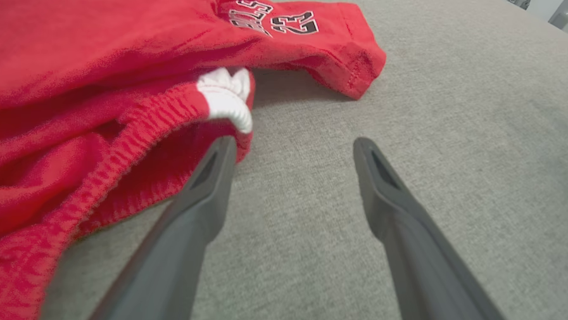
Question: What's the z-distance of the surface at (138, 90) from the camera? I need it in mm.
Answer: Roughly 118 mm.

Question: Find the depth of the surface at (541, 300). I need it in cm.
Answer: It's roughly 13.6 cm from the lens.

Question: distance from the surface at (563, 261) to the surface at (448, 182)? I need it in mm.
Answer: They're about 67 mm apart.

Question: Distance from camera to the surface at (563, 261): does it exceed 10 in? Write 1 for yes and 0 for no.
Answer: 0

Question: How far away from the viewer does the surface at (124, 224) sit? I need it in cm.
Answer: Depth: 12.5 cm.

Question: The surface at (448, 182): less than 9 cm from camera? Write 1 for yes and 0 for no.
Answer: 0

